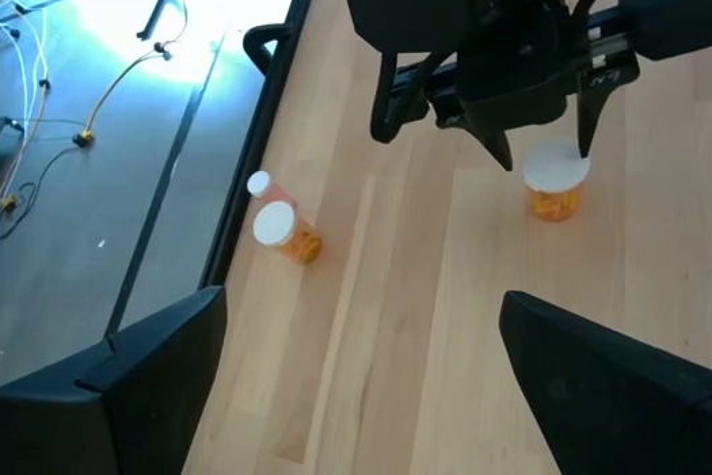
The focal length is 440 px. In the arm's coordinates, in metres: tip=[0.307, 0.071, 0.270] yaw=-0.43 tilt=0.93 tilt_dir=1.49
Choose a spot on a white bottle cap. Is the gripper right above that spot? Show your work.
White bottle cap: at (259, 183)
Where the gripper would land: (494, 422)
Gap right in the image ≈ -0.182 m
Gap up in the image ≈ 0.229 m
Image right, in the arm's axes = (cos(yaw), sin(yaw)) = (cos(-0.43), sin(-0.43)) = (0.909, -0.417)
Image up, in the arm's axes = (-sin(yaw), cos(yaw)) = (0.417, 0.909)
Move = gap right · image right + gap up · image up = -0.182 · (0.909, -0.417) + 0.229 · (0.417, 0.909) = (-0.070, 0.284) m
Target = tip + move = (0.307, 0.071) + (-0.070, 0.284) = (0.237, 0.355) m
Length of the move = √((-0.070)² + 0.284²) = 0.292 m
Lined up (within 0.02 m)? 0.292 ≥ 0.02, so no
